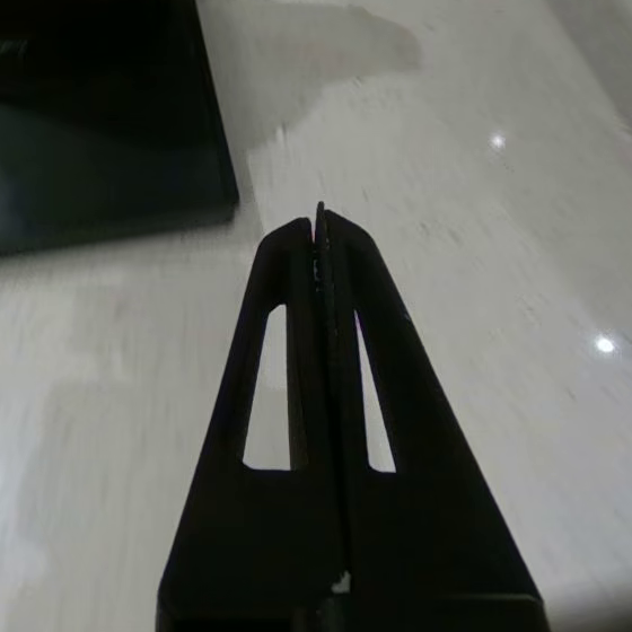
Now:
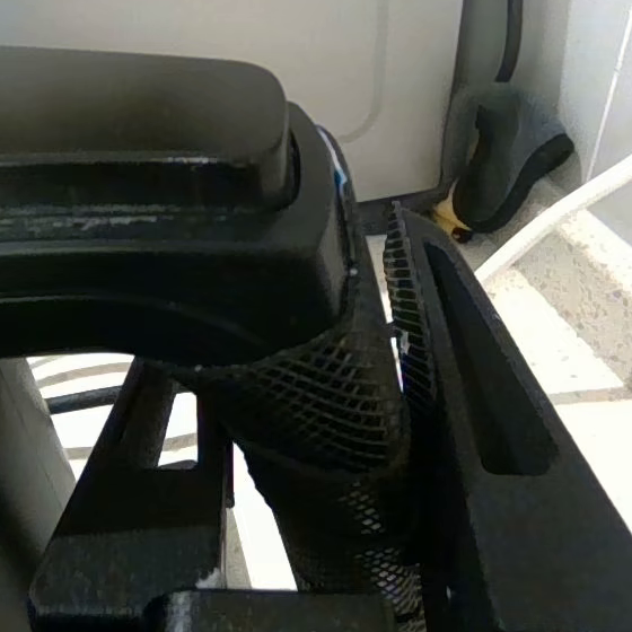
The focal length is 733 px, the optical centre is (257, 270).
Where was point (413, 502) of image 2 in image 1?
out of view
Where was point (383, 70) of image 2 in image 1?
out of view
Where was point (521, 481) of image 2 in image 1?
out of view
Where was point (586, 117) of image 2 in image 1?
out of view
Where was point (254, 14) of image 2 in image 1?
out of view
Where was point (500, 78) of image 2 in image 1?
out of view
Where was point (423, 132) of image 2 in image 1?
out of view
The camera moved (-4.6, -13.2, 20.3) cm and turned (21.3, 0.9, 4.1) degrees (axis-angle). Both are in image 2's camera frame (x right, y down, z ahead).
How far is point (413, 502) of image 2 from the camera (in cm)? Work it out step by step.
In image 1: out of view, so can't triangulate
Depth ≈ 8.6 cm
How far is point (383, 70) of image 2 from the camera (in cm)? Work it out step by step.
In image 1: out of view, so can't triangulate
Depth ≈ 33.7 cm
